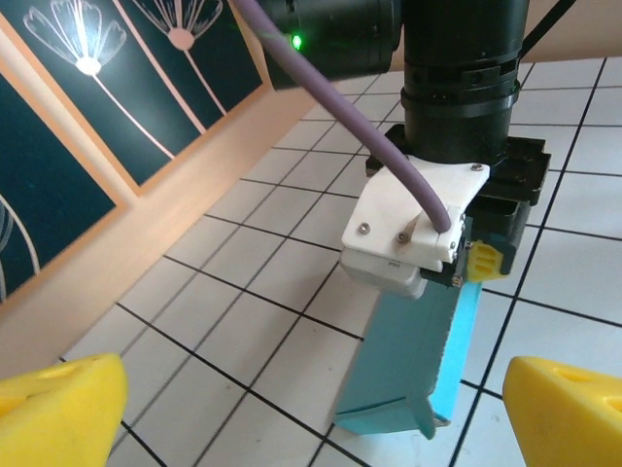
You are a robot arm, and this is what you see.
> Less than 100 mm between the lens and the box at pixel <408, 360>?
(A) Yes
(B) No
B
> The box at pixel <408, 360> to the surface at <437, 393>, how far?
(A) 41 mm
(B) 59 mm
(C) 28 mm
C
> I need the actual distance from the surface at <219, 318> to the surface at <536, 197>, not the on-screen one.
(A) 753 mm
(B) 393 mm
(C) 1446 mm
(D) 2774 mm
B
